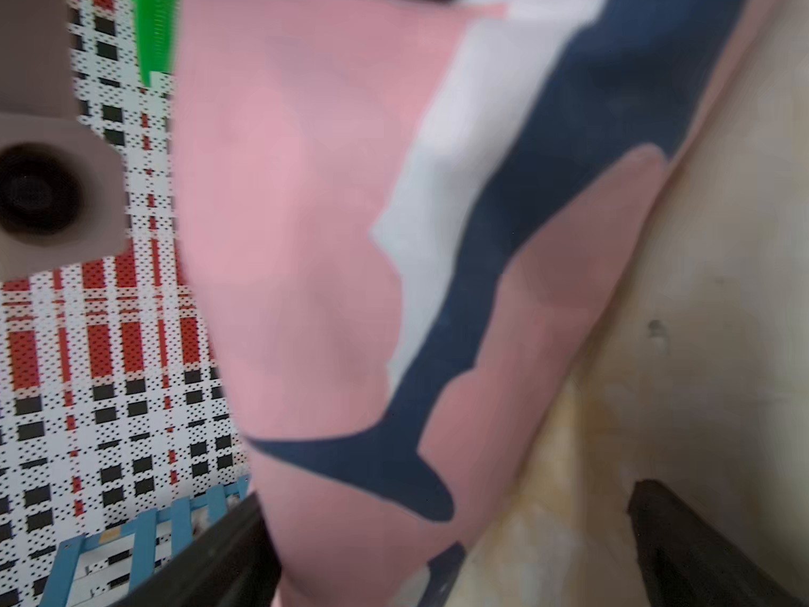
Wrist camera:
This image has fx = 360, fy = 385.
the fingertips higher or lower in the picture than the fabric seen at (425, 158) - Lower
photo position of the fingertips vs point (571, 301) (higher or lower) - Lower
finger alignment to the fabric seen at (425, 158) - Left 0.4 centimetres, then up 8.2 centimetres
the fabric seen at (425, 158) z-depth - 5.0 centimetres
